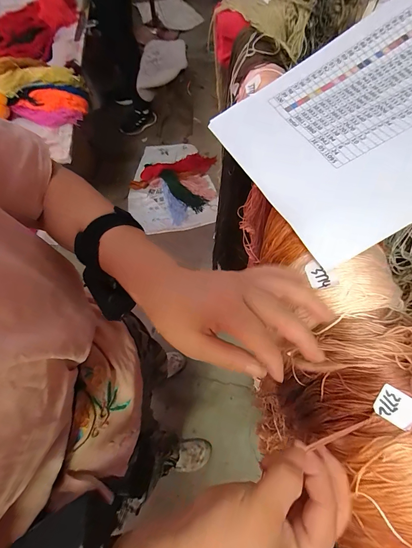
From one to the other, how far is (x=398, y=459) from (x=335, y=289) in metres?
0.116

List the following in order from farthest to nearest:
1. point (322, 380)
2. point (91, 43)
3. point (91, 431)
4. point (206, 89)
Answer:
point (206, 89)
point (91, 43)
point (91, 431)
point (322, 380)

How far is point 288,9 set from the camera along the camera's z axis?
350mm

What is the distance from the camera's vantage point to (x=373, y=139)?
0.859 feet

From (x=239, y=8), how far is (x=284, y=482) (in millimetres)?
502

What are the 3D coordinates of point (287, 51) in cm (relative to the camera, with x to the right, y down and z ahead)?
(10.4, -28.6, 37.0)

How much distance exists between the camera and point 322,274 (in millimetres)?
235

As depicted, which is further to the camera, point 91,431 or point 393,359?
point 91,431

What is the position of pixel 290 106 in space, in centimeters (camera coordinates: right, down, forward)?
(8.7, -17.4, 29.8)

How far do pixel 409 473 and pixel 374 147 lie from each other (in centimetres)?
25.1

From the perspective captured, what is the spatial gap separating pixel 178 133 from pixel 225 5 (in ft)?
5.434

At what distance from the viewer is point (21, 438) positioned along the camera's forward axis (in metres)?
0.199

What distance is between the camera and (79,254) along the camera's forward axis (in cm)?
28.4

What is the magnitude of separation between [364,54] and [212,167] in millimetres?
1479

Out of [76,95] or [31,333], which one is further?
[76,95]

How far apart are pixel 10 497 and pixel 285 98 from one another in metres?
0.414

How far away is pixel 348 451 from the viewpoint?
20.9cm

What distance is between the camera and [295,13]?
35.0 cm

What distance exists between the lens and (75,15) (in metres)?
1.307

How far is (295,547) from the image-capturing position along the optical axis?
0.549ft

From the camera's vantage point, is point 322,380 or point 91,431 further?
point 91,431

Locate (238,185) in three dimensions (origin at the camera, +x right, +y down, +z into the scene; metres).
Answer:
(0.058, -0.158, 0.514)

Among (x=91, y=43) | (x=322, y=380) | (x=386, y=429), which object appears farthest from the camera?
(x=91, y=43)
